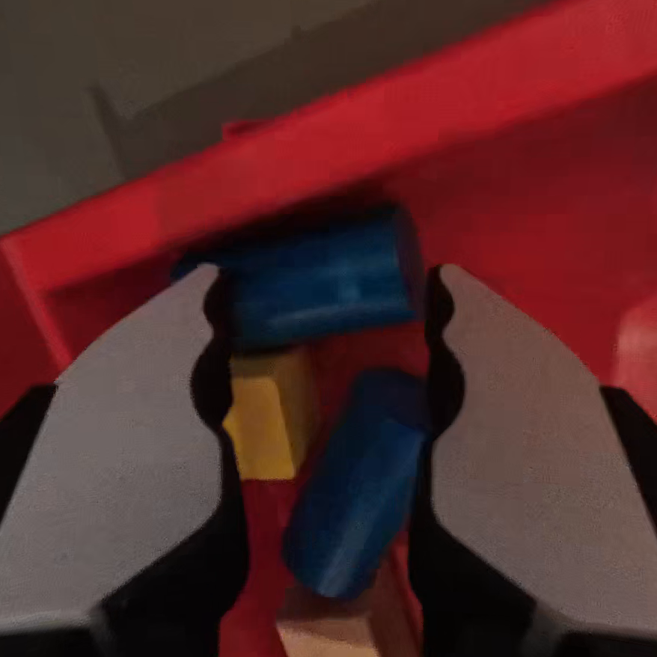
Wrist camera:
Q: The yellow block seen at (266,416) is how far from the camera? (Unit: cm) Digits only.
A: 15.4
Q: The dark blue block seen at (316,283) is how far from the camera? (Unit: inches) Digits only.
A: 5.4
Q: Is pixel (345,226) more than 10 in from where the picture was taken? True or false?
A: False
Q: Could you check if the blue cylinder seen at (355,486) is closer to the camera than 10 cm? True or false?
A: False
